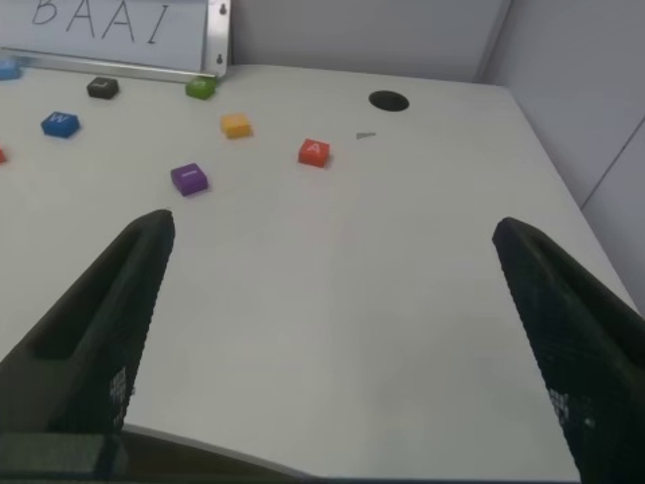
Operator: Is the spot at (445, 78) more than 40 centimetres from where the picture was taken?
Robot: yes
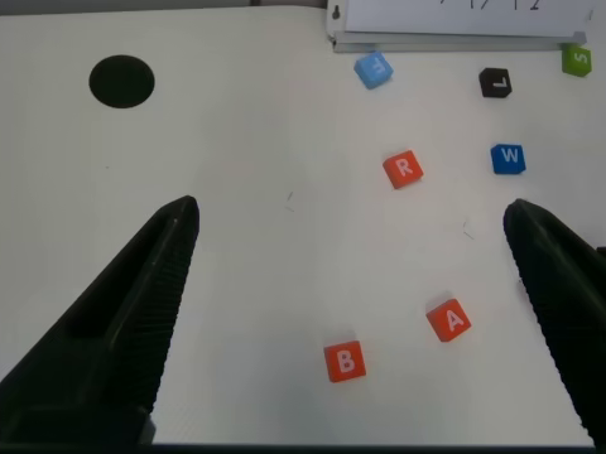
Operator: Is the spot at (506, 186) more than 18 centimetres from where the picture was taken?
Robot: yes
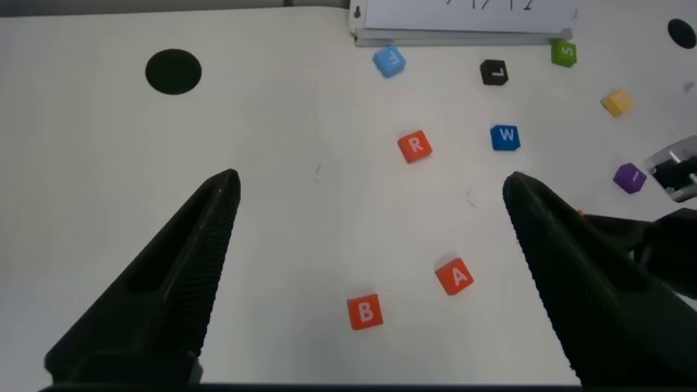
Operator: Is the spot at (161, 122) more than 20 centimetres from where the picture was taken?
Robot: yes
